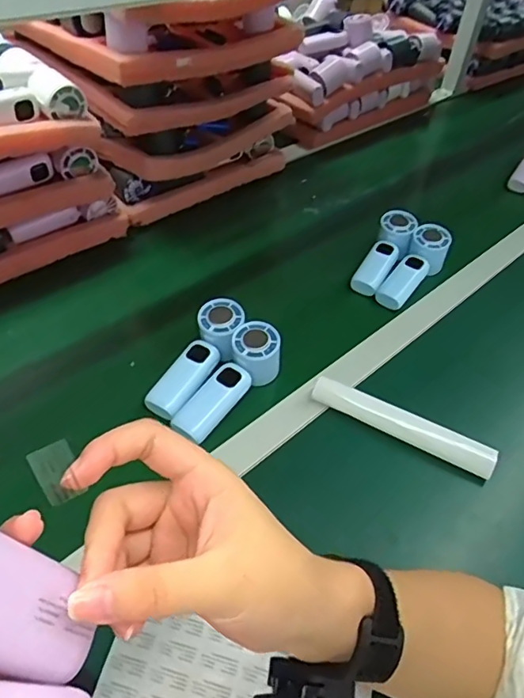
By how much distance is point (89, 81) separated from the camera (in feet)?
2.382

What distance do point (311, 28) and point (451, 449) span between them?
945 mm

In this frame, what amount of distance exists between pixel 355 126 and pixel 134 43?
530mm

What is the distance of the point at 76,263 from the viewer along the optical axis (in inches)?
29.80

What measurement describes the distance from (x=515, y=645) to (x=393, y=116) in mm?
1080

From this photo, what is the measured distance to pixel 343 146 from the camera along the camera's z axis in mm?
1068

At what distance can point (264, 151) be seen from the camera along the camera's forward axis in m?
0.929

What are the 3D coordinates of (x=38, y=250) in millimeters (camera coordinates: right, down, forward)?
(-302, -133, 719)

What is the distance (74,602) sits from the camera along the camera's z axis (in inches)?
7.72

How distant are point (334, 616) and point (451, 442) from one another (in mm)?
346

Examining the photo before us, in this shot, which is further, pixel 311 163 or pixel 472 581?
pixel 311 163

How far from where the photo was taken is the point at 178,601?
7.99 inches

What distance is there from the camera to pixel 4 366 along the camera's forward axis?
2.068 feet

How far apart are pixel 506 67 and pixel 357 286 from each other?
37.69 inches

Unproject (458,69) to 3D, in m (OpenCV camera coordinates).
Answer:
(0.458, -0.652, 1.240)

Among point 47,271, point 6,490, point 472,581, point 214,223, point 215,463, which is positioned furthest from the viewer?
point 214,223

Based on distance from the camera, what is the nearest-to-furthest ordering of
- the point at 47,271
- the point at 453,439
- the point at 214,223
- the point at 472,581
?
the point at 472,581
the point at 453,439
the point at 47,271
the point at 214,223

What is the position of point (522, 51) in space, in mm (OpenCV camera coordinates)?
(612, -697, 1248)

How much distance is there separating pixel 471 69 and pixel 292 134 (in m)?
0.551

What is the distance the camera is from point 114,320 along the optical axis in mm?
673

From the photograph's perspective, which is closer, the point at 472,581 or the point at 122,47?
the point at 472,581

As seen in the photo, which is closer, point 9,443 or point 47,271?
point 9,443

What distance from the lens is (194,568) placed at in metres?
0.211
